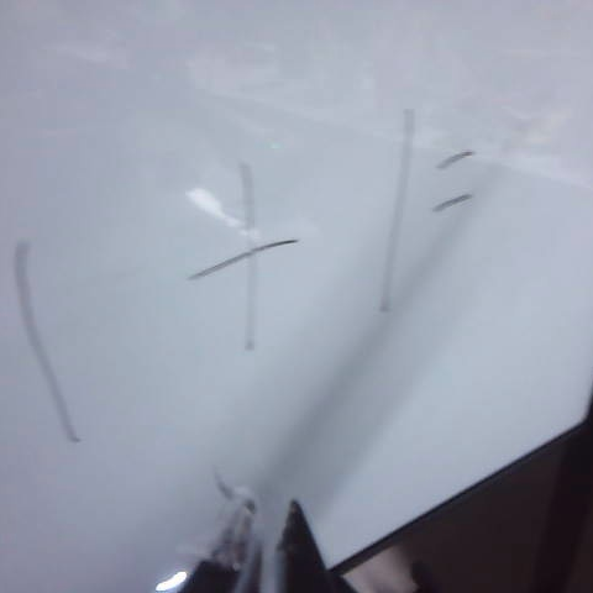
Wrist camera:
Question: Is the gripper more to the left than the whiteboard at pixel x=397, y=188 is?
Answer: yep

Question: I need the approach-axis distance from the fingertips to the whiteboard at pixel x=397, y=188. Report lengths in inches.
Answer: 10.0

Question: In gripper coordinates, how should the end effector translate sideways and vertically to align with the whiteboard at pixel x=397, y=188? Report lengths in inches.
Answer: right: 1.9; down: 0.9

